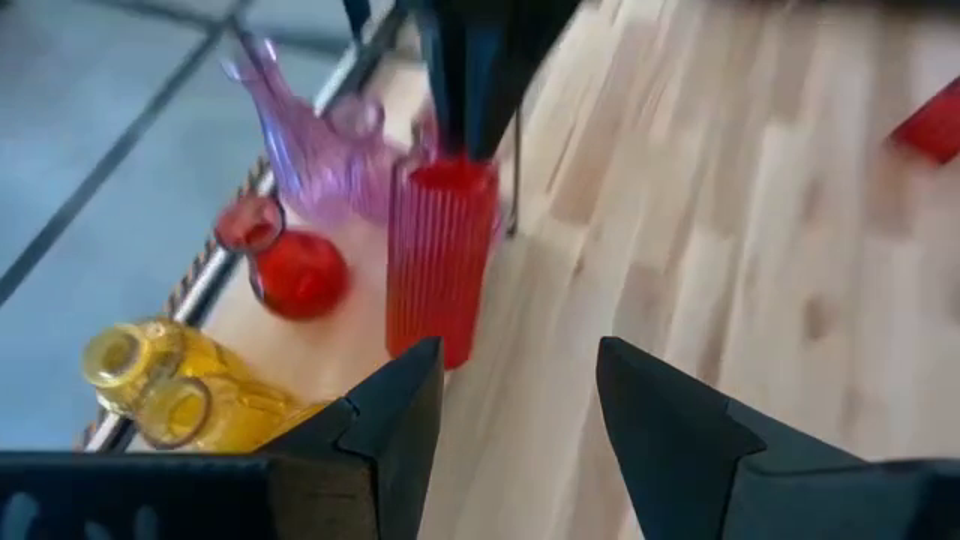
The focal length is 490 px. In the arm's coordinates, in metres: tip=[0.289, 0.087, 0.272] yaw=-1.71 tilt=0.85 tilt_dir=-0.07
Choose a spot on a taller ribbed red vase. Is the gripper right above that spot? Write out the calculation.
Taller ribbed red vase: at (444, 189)
Spot straight below the gripper: (528, 483)
Offset right in the picture: about -0.033 m
Offset up in the picture: about 0.105 m
Picture right, in the arm's axes = (cos(yaw), sin(yaw)) = (cos(-1.71), sin(-1.71)) = (-0.139, -0.990)
Picture up, in the arm's axes = (-sin(yaw), cos(yaw)) = (0.990, -0.139)
Move = offset right * picture right + offset up * picture up = -0.033 * (-0.139, -0.990) + 0.105 * (0.990, -0.139) = (0.109, 0.018) m
Goal = tip + move = (0.289, 0.087) + (0.109, 0.018) = (0.398, 0.105) m
Distance to move = sqrt(0.109^2 + 0.018^2) = 0.110 m
Lined up (within 0.02 m)? 0.110 >= 0.02, so no
